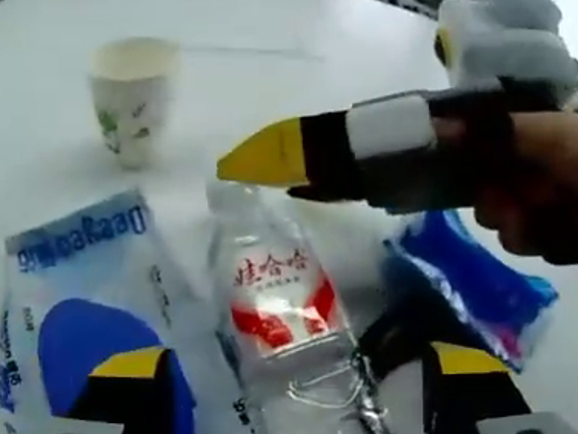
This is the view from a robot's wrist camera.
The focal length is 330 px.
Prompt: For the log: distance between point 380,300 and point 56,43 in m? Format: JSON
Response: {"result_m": 0.508}

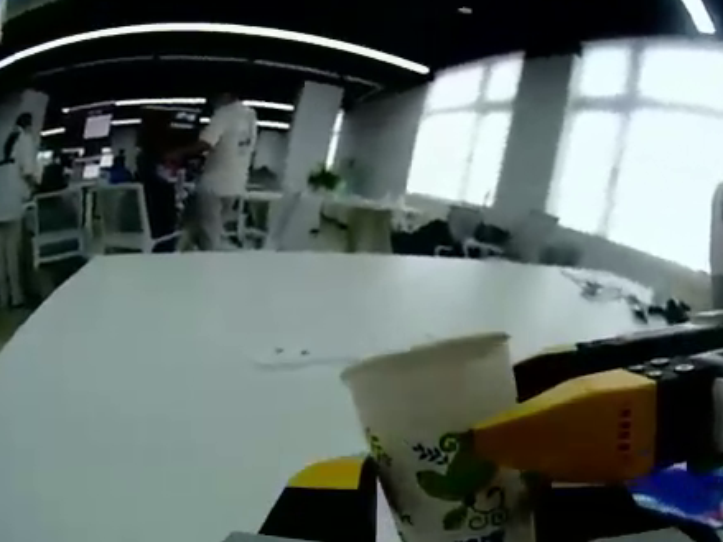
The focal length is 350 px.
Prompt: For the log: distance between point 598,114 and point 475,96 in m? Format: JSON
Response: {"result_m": 1.673}

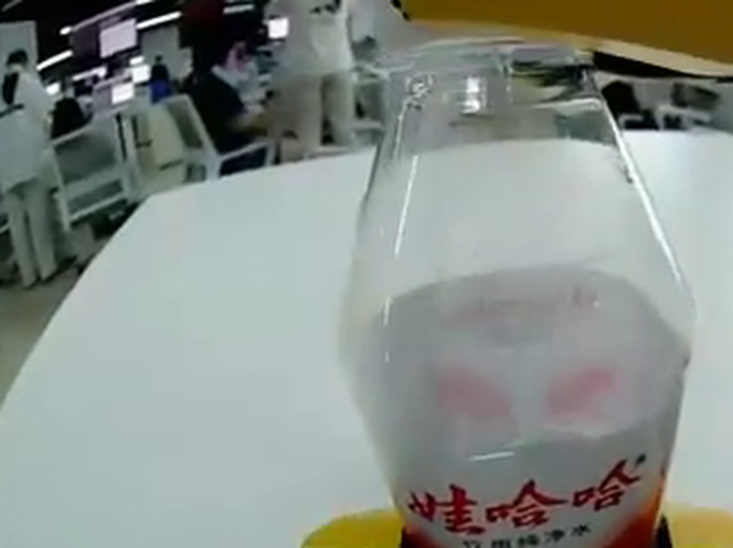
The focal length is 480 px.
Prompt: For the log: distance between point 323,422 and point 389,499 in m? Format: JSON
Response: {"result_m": 0.082}

